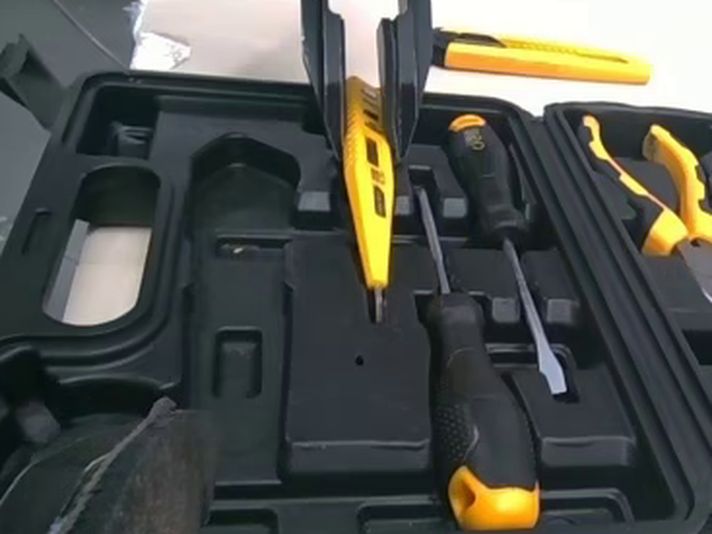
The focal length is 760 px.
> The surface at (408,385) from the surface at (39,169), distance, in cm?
The surface at (408,385) and the surface at (39,169) are 14.7 centimeters apart.
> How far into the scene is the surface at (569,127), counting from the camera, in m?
In camera coordinates, the surface at (569,127) has a depth of 0.332 meters.
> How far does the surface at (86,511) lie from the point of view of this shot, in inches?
The camera sees the surface at (86,511) at a depth of 2.6 inches.
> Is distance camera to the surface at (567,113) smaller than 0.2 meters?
no
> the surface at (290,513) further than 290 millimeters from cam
no
